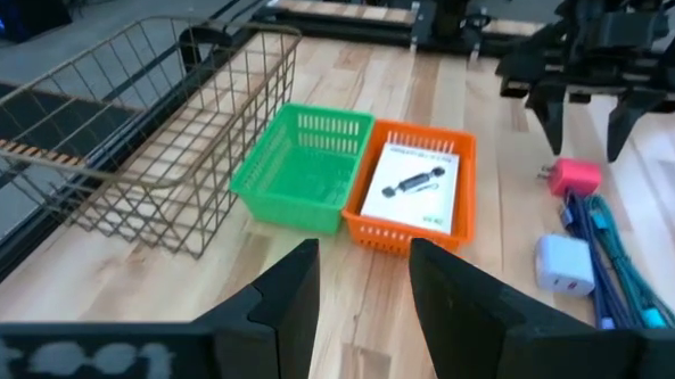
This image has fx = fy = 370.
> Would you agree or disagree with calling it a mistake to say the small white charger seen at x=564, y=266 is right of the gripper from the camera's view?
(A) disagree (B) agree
(A) disagree
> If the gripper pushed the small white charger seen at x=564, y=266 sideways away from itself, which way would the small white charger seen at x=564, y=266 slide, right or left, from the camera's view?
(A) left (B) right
(B) right
